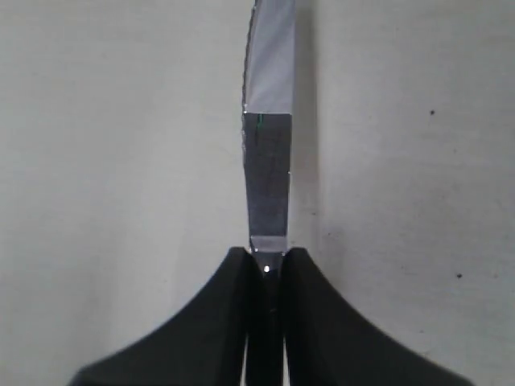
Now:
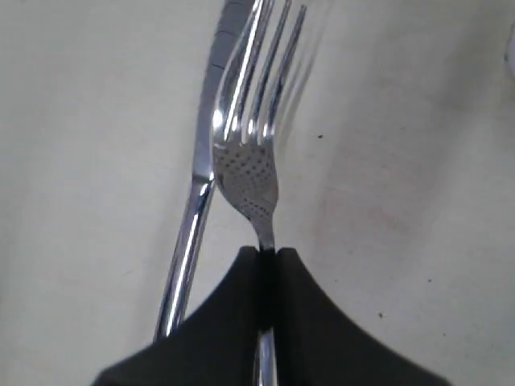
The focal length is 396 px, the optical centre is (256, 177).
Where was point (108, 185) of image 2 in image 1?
[208, 213]
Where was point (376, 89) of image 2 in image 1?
[490, 54]
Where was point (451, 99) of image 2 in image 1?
out of view
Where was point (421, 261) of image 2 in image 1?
out of view
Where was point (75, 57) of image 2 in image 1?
[165, 93]
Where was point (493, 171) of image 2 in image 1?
out of view
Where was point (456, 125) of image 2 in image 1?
out of view
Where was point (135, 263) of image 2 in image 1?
hidden
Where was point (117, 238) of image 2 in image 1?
hidden
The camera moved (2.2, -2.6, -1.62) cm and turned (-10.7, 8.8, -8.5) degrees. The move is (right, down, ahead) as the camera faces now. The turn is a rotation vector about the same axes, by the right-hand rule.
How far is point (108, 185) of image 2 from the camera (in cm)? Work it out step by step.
Same point in image 1: (208, 213)
Lens distortion: small
Without the rotation = (208, 213) rotated by (10.7, -8.8, 8.5) degrees = (145, 127)
Parallax in y = 127 − 185 = -58 px
Pixels from centre = 127 − 177 = -50 px
Depth = (focal length × move down − pixels from centre × move ahead) / parallax = (396 × (-2.6) − (-50) × (-1.62)) / (-58) = (-1029.6 − 81) / (-58) = -1110.6 / (-58) = 19.1 cm
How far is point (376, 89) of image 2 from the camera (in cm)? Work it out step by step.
Same point in image 1: (490, 54)
Lens distortion: small
Without the rotation = (490, 54) rotated by (10.7, -8.8, 8.5) degrees = (447, 13)
Parallax in y = 13 − 89 = -76 px
Pixels from centre = 13 − 177 = -164 px
Depth = (focal length × move down − pixels from centre × move ahead) / parallax = (396 × (-2.6) − (-164) × (-1.62)) / (-76) = (-1029.6 − 265.68) / (-76) = -1295.28 / (-76) = 17.0 cm
